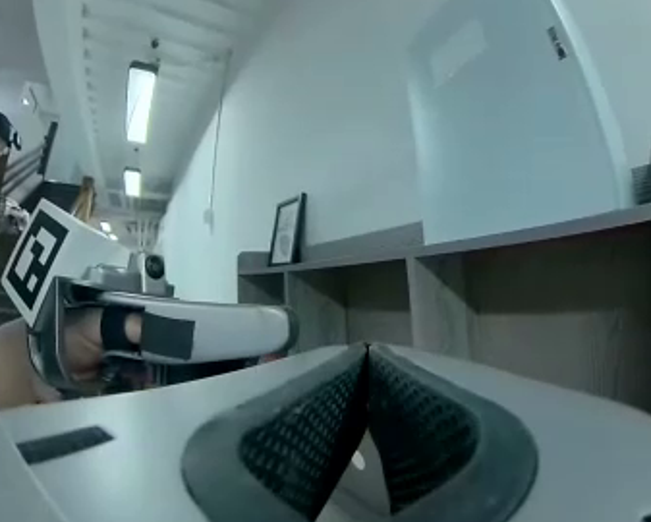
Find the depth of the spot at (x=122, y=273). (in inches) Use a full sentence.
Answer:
The spot at (x=122, y=273) has a depth from the camera of 7.4 inches.
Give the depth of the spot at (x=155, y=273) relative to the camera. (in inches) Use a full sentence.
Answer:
In this image, the depth of the spot at (x=155, y=273) is roughly 8.8 inches.
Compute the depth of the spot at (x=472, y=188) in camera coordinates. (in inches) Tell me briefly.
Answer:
The camera depth at the spot at (x=472, y=188) is 11.4 inches.
